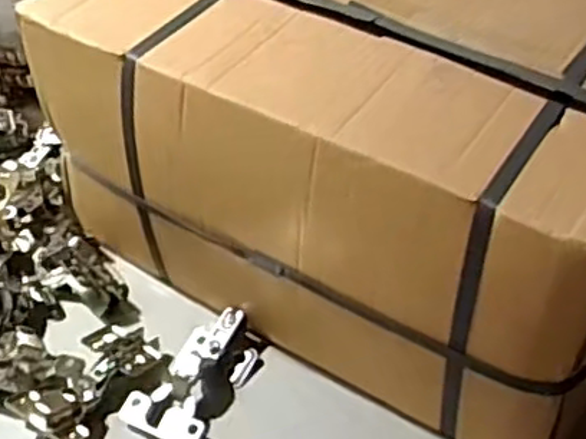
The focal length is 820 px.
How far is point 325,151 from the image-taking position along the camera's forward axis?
48.0 centimetres

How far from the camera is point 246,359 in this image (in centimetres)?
61.5

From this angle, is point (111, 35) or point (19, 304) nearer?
point (111, 35)

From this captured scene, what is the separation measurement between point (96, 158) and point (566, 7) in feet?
1.20

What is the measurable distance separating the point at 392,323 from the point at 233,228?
12.5cm

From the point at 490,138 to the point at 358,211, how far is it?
89 mm

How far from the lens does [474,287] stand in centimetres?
46.2

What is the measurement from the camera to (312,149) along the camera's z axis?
0.48 m

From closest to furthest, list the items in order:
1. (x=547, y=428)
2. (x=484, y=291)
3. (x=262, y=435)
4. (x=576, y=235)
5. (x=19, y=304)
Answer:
(x=576, y=235)
(x=484, y=291)
(x=547, y=428)
(x=262, y=435)
(x=19, y=304)

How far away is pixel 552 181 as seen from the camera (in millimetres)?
444

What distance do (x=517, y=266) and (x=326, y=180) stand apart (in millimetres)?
123

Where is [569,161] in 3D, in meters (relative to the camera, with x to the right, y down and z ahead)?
(0.157, -0.033, 0.454)

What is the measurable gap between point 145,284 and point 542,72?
356mm

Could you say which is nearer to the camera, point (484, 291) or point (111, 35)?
point (484, 291)

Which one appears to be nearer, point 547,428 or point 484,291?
point 484,291

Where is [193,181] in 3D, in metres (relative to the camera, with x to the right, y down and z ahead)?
(-0.066, -0.026, 0.555)

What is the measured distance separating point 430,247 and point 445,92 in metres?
0.10

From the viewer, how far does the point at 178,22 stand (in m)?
0.57

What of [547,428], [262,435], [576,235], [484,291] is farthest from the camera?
[262,435]

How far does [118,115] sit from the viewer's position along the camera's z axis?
57.1 centimetres

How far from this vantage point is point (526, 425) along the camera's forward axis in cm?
52.9

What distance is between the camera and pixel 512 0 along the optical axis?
59.1 cm

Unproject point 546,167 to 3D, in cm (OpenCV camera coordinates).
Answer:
(14.3, -3.0, 45.3)
